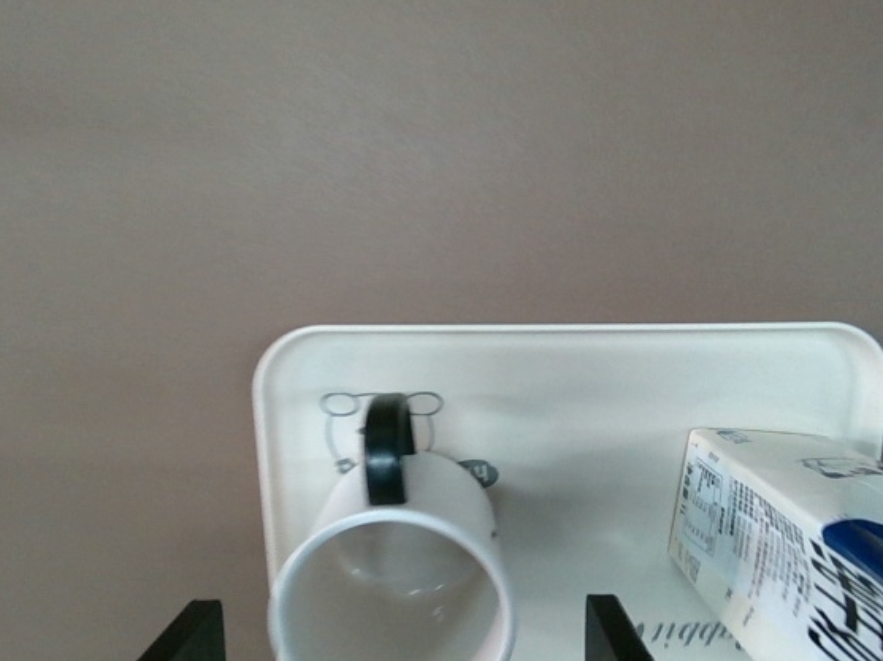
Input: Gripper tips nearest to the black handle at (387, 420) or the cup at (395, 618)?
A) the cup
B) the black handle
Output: B) the black handle
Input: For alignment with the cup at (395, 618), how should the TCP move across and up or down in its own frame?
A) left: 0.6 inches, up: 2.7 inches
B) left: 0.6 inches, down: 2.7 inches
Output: B) left: 0.6 inches, down: 2.7 inches
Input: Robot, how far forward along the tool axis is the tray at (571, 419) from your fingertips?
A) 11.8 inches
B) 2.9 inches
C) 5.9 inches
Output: C) 5.9 inches
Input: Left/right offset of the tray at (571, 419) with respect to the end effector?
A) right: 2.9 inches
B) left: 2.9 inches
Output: A) right: 2.9 inches
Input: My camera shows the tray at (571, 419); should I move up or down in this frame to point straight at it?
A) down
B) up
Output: B) up
